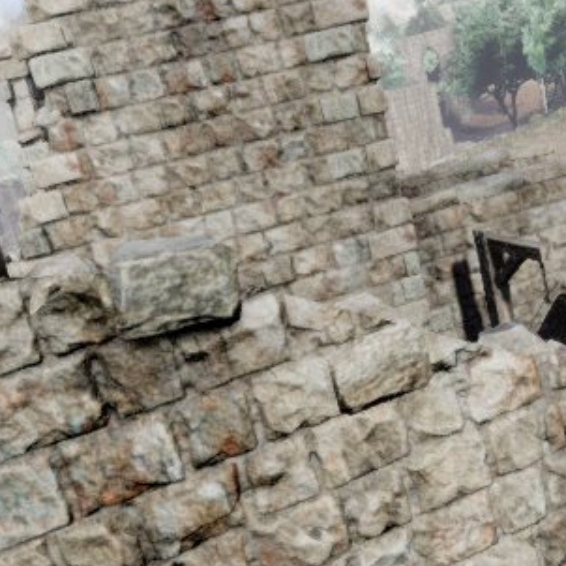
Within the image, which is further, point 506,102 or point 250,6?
point 506,102

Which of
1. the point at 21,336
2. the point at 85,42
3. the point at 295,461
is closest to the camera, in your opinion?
the point at 21,336

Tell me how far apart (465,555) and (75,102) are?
22.5 feet

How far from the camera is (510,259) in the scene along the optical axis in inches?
327

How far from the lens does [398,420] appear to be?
4135 millimetres

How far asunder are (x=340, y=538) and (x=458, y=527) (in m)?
0.92

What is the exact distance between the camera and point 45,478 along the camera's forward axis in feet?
11.9

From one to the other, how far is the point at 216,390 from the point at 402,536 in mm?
1752

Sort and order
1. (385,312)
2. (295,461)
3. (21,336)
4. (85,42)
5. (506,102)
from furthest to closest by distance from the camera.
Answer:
1. (506,102)
2. (85,42)
3. (385,312)
4. (295,461)
5. (21,336)

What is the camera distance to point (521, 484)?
451 cm

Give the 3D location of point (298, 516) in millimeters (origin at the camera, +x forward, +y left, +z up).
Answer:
(4048, -120, -1510)

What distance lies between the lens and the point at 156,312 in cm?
351

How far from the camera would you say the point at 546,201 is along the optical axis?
398 inches

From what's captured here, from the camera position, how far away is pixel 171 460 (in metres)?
3.77

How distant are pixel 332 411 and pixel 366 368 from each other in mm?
359

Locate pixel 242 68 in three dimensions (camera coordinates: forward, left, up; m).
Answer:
(8.07, 0.53, 2.95)

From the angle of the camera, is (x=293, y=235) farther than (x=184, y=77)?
Yes

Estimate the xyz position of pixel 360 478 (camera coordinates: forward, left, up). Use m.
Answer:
(4.13, -0.54, -1.31)

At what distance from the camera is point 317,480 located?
404 centimetres

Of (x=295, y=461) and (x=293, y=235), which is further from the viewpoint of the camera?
(x=293, y=235)

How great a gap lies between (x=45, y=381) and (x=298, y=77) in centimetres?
596

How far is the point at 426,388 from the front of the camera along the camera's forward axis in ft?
13.6

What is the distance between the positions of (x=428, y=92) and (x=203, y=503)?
47.2 metres
